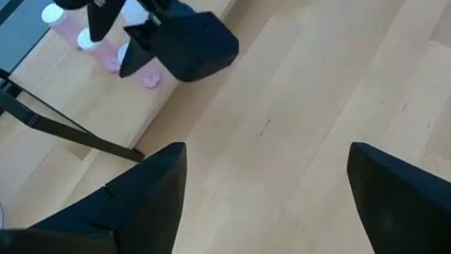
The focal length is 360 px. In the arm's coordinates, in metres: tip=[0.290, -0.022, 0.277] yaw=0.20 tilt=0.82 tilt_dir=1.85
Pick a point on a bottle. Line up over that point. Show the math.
Bottle: at (63, 24)
Going straight down, the gripper lands at: (268, 245)
Gap right in the image ≈ -0.223 m
Gap up in the image ≈ 0.229 m
Image right, in the arm's axes = (cos(yaw), sin(yaw)) = (cos(0.20), sin(0.20)) = (0.980, 0.199)
Image up, in the arm's axes = (-sin(yaw), cos(yaw)) = (-0.199, 0.980)
Move = gap right × image right + gap up × image up = -0.223 × (0.980, 0.199) + 0.229 × (-0.199, 0.980) = (-0.264, 0.180) m
New position = tip + move = (0.290, -0.022) + (-0.264, 0.180) = (0.026, 0.158) m
Distance to move = √((-0.264)² + 0.180²) = 0.320 m
Lined up before moving (within 0.02 m)? 0.320 ≥ 0.02, so no
